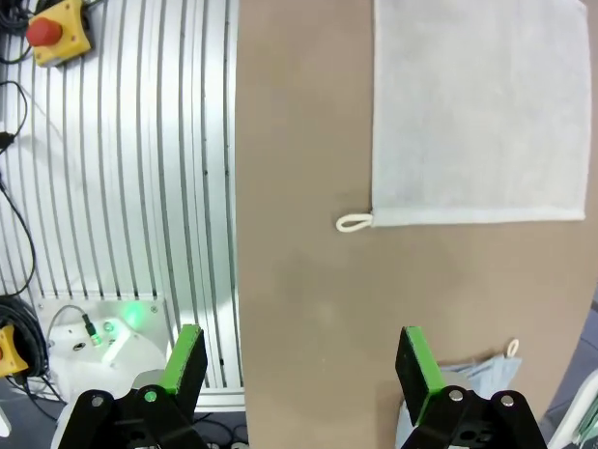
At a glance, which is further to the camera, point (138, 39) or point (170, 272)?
point (170, 272)

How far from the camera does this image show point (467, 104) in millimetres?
335

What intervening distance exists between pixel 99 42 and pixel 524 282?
2.220 ft

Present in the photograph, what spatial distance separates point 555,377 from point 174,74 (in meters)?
0.819

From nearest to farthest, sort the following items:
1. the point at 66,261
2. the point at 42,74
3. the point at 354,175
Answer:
1. the point at 354,175
2. the point at 42,74
3. the point at 66,261

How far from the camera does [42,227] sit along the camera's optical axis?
43.6 centimetres

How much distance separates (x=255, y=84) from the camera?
0.305 meters

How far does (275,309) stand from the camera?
1.197 feet

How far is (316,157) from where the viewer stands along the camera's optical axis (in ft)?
1.084

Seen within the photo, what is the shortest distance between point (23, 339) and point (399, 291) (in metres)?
0.617

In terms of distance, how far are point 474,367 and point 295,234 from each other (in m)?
0.326

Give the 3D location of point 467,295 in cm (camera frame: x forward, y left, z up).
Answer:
(39.6, -21.0, -8.8)

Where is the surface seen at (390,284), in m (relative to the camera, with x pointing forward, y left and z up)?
(0.376, -0.102, -0.066)

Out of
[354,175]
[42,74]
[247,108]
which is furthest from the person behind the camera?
[42,74]

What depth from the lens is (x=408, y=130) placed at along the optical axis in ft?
1.098

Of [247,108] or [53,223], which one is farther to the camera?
[53,223]

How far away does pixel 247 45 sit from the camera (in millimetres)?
295

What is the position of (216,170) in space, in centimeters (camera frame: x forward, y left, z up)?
(45.4, 10.9, 7.2)

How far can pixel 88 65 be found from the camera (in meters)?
0.390

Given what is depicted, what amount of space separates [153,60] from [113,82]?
0.063m

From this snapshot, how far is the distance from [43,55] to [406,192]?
0.476 m

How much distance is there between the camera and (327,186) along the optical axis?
339mm

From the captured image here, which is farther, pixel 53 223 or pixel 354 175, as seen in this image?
pixel 53 223
